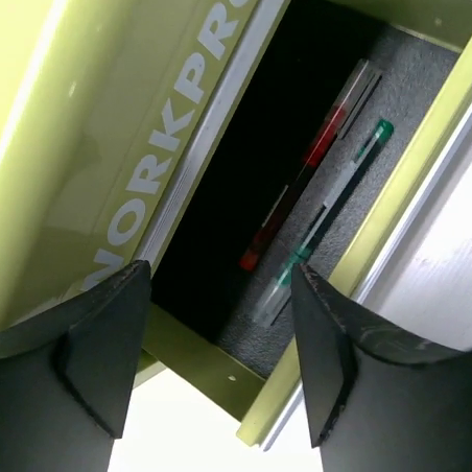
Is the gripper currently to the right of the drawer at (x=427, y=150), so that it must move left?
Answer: no
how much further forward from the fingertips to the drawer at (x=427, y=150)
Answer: The drawer at (x=427, y=150) is 5.6cm ahead.
